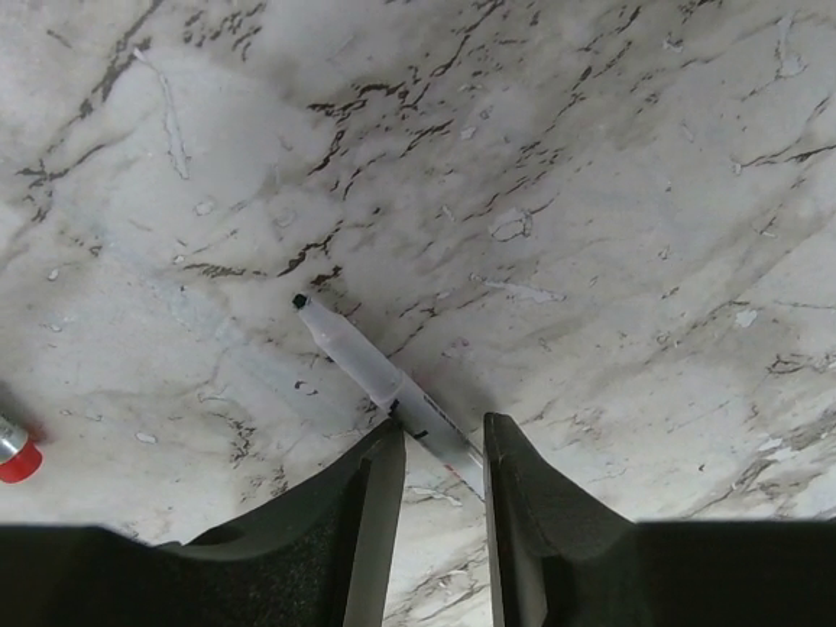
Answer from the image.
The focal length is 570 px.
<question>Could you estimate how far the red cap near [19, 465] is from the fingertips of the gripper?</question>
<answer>around 9.5 cm</answer>
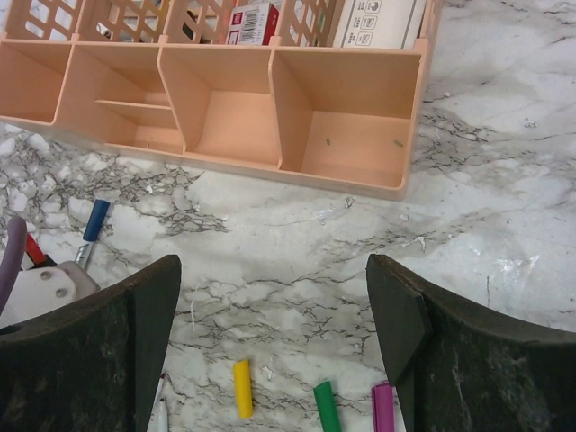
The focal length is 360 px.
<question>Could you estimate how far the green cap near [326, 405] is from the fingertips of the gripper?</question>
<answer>around 15.1 cm</answer>
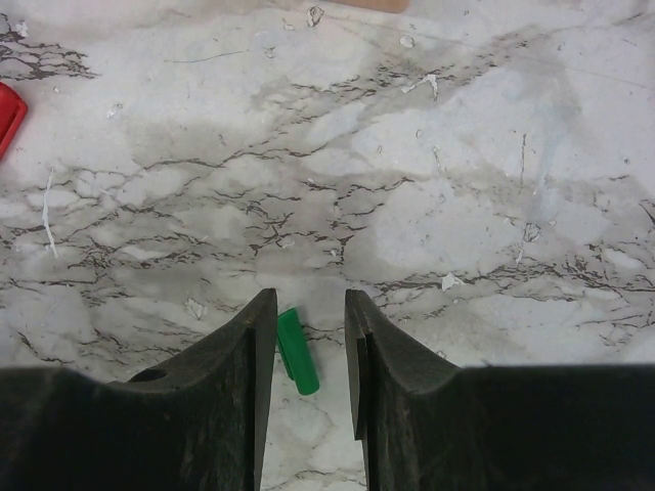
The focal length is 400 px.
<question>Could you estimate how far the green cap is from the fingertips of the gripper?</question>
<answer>around 5.4 cm</answer>
